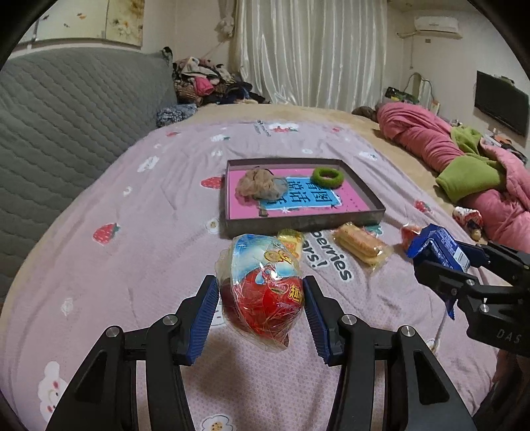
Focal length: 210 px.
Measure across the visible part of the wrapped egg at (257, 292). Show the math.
Actual size ~ 4.3 cm
Endpoints: (221, 299), (302, 285)
Size in the image = sqrt((302 - 221)**2 + (299 - 285)**2) = 82 px
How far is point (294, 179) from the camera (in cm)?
46.8
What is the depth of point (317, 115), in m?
1.141
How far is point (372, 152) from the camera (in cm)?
64.9
